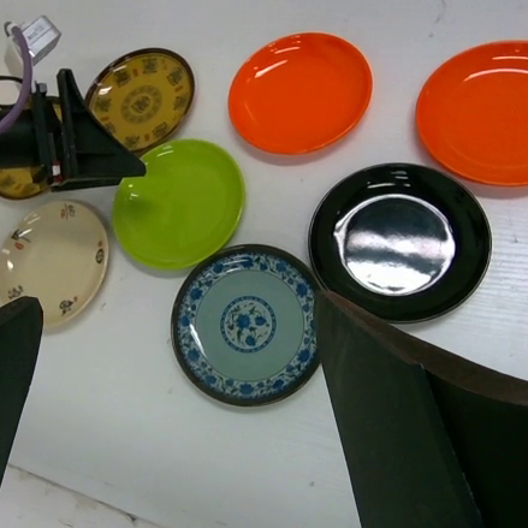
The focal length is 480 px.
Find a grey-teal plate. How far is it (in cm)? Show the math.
Position in the image: (243, 310)
Edges: (244, 246), (246, 405)
Size in pixels = √((246 - 244)² + (405 - 246)²) = 159 px
True size ≈ 15.0 cm
Distance = focal length · true size / size in pixels = 480 · 15.0 / 159 = 45.3 cm
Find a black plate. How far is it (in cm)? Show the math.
Position in the image: (401, 233)
Edges: (325, 198), (479, 283)
Size in pixels = √((479 - 325)² + (283 - 198)²) = 176 px
True size ≈ 15.0 cm
Distance = focal length · true size / size in pixels = 480 · 15.0 / 176 = 40.9 cm
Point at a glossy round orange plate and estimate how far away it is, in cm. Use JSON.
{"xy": [497, 107], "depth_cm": 44.0}
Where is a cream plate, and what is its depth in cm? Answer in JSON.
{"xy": [53, 257], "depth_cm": 55.6}
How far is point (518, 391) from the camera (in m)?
0.070
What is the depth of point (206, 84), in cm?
56.7
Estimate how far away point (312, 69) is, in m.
0.520
